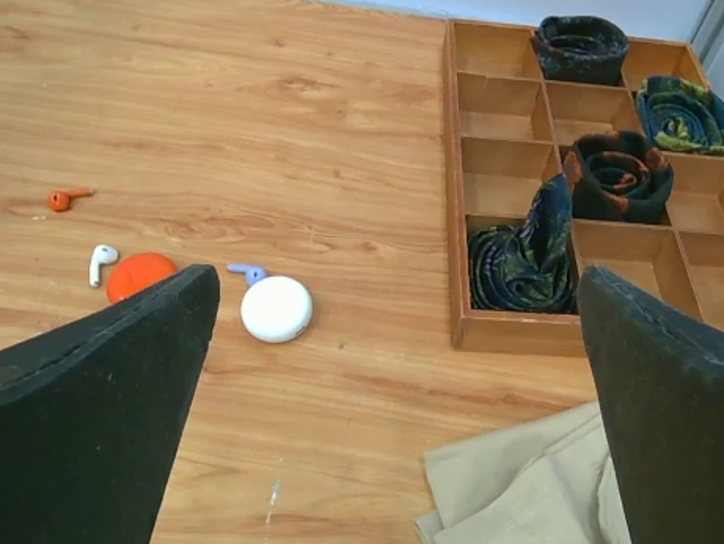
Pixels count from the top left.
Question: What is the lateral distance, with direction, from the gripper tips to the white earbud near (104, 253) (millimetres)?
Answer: 230 millimetres left.

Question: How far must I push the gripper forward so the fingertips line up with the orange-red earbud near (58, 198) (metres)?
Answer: 0.231 metres.

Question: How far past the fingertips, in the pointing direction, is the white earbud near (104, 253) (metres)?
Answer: 0.181 metres.

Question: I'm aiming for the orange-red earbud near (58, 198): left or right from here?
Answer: Left.

